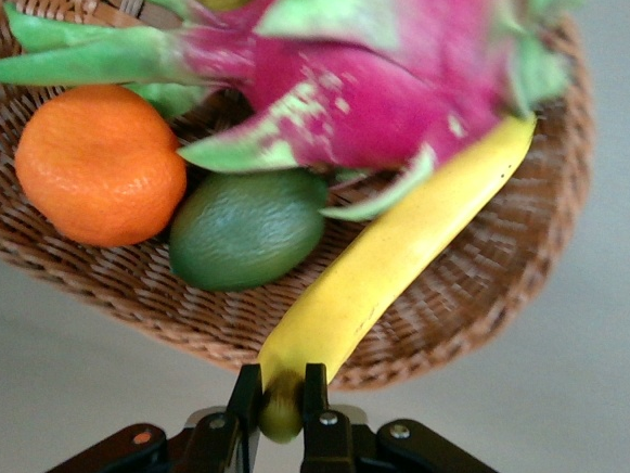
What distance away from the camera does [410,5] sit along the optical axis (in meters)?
0.149

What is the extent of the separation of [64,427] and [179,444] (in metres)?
0.238

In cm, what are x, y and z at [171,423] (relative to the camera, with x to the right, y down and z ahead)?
(-10.2, 13.3, 29.7)

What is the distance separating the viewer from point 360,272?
6.62 inches

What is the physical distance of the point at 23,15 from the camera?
0.199 m

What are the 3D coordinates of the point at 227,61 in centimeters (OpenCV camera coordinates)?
(-3.6, -7.3, 17.2)

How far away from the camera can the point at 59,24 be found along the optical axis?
0.199 metres

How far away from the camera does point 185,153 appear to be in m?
0.185

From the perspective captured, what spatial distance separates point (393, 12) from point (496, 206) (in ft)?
0.441

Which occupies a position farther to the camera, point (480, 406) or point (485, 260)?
point (480, 406)

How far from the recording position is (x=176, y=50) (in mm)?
172

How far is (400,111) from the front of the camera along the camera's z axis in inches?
6.35

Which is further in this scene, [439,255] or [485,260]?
[439,255]

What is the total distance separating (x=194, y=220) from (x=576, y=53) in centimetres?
18.9

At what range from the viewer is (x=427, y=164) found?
0.555 ft

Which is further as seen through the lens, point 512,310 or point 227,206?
point 512,310

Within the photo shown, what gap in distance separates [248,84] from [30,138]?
9.7cm

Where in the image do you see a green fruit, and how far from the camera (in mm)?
(246, 228), 200 mm

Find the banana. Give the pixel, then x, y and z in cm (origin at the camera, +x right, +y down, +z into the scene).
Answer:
[396, 264], at (3.3, 1.1, 17.0)
